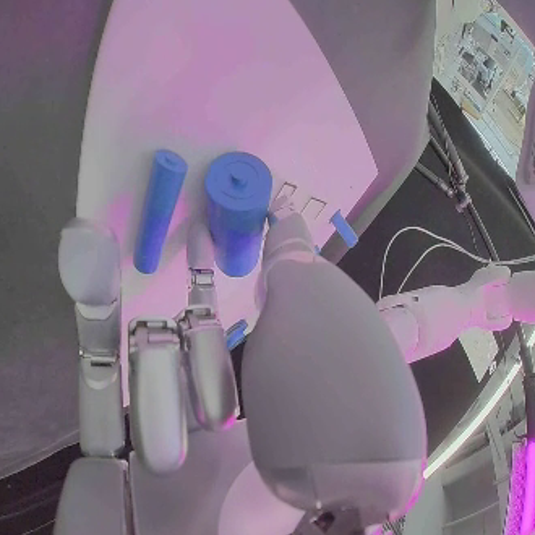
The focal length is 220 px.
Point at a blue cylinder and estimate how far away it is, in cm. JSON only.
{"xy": [167, 174], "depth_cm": 7.5}
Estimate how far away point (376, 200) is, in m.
0.461
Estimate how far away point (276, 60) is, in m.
0.076
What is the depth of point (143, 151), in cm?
7.5
